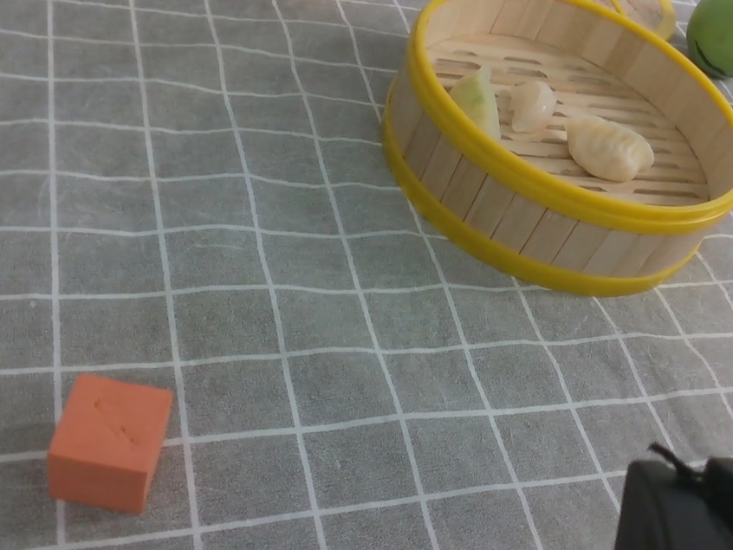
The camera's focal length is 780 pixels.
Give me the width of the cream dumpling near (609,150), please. around 4 cm
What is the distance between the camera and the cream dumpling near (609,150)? around 48 cm
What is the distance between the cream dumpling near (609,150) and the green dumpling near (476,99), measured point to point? around 9 cm
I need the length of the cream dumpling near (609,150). around 6 cm
